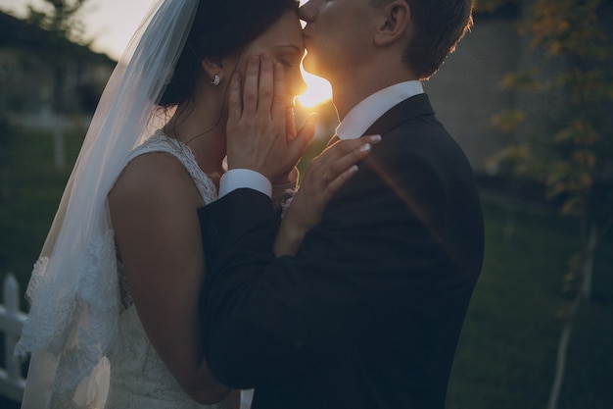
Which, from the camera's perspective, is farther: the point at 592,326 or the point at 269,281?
the point at 592,326

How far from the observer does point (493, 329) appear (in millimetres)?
7137

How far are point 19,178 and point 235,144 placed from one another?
18.9 m

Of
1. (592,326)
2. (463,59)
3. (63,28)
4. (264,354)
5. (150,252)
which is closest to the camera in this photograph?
(264,354)

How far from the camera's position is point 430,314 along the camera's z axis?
1.84m

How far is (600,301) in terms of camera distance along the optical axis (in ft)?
27.4

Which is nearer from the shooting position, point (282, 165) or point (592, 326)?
point (282, 165)

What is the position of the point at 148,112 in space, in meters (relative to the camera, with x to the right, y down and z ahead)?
(-0.70, -0.41, 2.45)

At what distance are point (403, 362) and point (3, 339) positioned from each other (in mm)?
6374

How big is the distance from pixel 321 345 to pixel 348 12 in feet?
4.06

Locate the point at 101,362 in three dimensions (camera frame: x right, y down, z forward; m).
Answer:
(-0.93, 0.72, 2.52)

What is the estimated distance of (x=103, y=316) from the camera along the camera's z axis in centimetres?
226

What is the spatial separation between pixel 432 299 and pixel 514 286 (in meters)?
7.71

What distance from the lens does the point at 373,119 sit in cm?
204

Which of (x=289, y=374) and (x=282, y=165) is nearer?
(x=289, y=374)

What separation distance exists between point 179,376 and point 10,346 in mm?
3567

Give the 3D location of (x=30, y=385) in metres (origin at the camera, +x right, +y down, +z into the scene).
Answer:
(-1.26, 0.83, 2.54)

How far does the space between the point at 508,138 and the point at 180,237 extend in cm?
1672

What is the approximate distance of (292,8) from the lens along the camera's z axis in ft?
7.64

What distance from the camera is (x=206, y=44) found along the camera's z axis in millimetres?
2320

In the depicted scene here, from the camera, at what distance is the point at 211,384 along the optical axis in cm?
210

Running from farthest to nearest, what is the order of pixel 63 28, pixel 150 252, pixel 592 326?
pixel 592 326 → pixel 63 28 → pixel 150 252

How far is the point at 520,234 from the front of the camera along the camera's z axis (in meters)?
12.9
